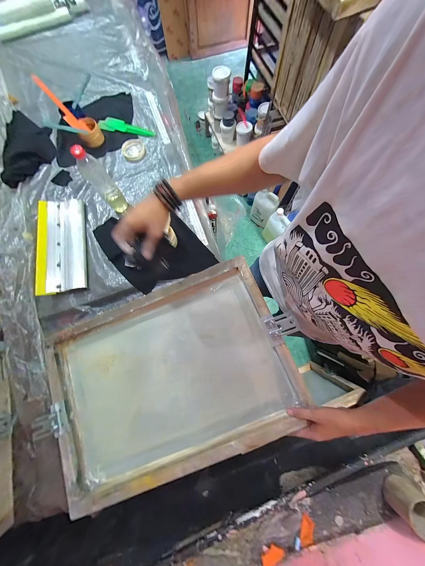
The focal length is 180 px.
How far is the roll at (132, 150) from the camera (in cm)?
75.8
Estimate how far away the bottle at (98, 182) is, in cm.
58.4
